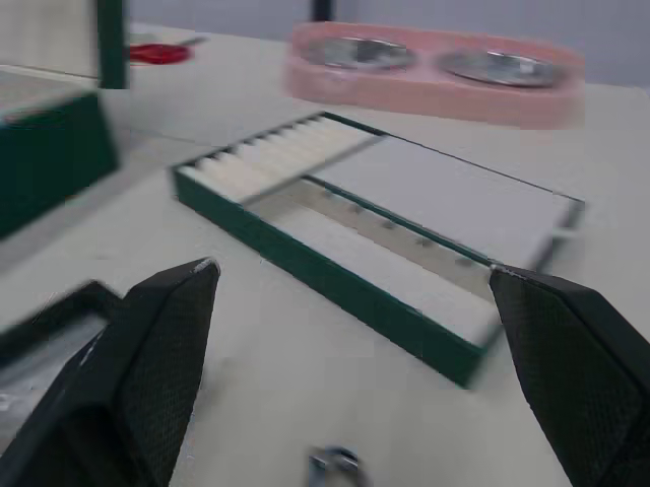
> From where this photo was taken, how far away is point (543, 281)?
8.3 cm
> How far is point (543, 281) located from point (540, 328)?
1.0 cm
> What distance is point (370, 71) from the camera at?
44.7 cm
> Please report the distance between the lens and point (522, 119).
40.6 cm
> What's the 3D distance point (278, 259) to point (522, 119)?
32.9 cm
